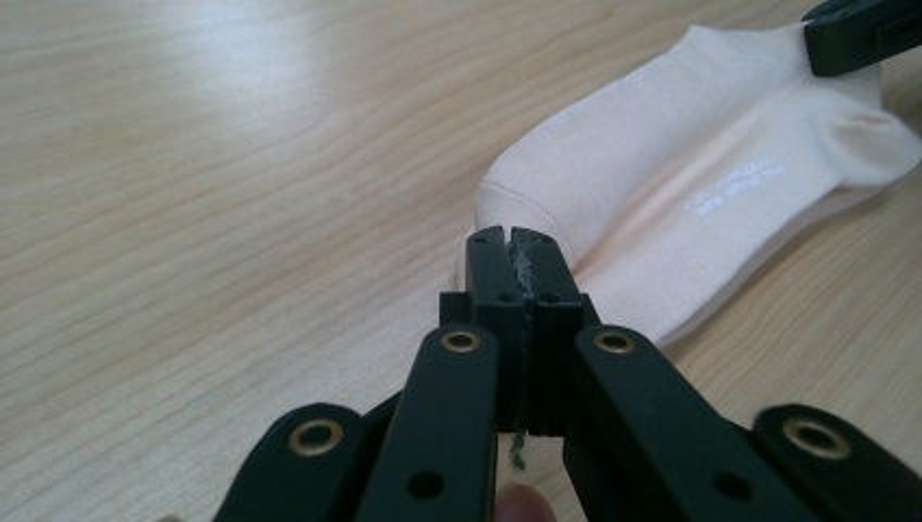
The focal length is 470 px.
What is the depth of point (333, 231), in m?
0.147
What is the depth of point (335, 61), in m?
0.188
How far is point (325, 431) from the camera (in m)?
0.061
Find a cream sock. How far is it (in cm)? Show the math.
Location: (679, 170)
Edges: (626, 78), (759, 261)
Size in pixels = sqrt((759 - 626)**2 + (261 - 78)**2) = 226 px
Real size ~ 7.4 cm
Distance from the camera = focal length * real size / size in pixels = 470 * 7.4 / 226 = 15.4 cm
